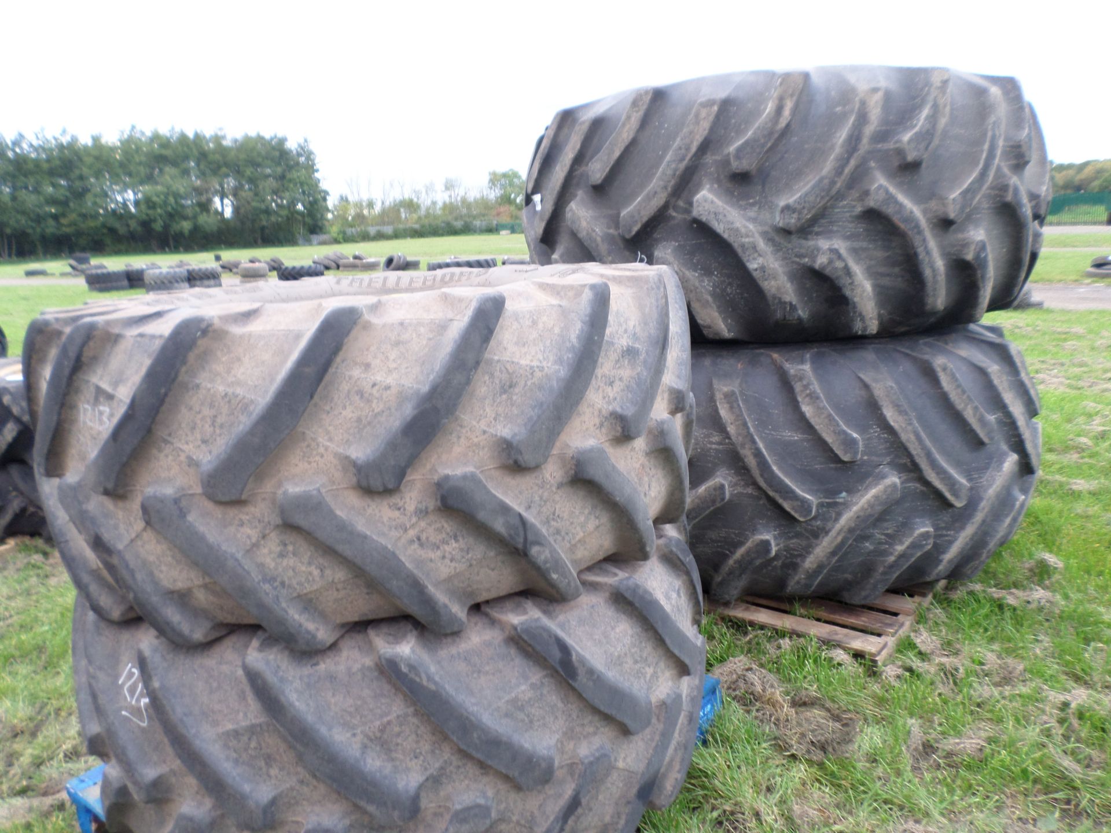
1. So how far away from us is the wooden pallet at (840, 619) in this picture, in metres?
about 2.697m
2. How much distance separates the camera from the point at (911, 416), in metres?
about 2.445m
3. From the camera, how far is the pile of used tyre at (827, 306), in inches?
about 93.7in
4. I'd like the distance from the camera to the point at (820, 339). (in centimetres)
about 253.3cm
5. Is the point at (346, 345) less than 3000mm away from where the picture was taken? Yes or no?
yes
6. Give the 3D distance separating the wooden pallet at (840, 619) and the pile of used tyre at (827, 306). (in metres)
about 0.969m
